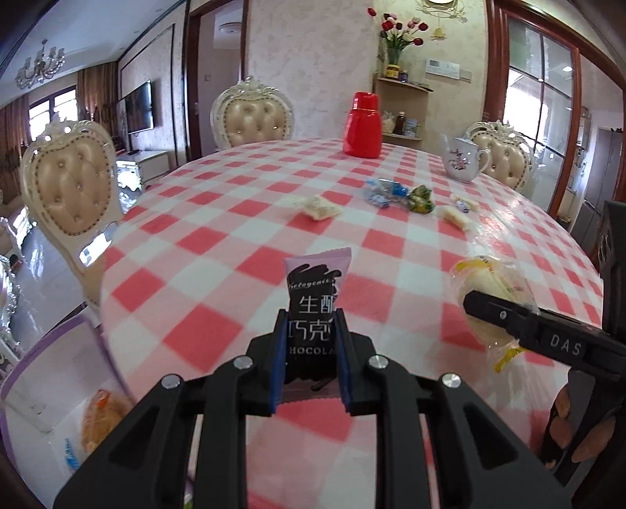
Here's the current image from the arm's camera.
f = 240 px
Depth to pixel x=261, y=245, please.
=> Around 11.9 in
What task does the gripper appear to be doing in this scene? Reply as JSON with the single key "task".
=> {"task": "picking up packaged snacks from the table, perhaps to put them in a bin"}
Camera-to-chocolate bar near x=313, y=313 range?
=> Around 4.6 in
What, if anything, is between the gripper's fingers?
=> The gripper is holding a small wrapped snack with a dark label bearing white Chinese characters.
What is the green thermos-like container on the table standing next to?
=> That container is red, not green.
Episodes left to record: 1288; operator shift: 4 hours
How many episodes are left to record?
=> There are 1288 episodes left to record.
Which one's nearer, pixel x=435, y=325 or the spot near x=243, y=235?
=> Pixel x=435, y=325
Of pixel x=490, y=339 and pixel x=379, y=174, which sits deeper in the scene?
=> Pixel x=379, y=174
